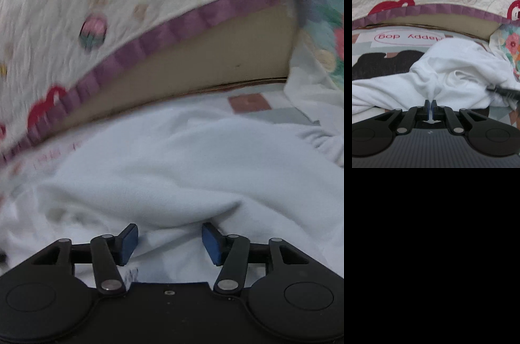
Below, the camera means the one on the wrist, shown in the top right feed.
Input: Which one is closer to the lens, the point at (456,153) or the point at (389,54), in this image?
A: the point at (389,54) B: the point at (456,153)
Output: B
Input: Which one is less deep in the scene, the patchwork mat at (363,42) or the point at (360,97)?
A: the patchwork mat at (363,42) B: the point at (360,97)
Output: B
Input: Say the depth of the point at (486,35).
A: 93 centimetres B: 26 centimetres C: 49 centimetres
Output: C
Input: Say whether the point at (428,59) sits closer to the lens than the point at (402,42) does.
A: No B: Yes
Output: B
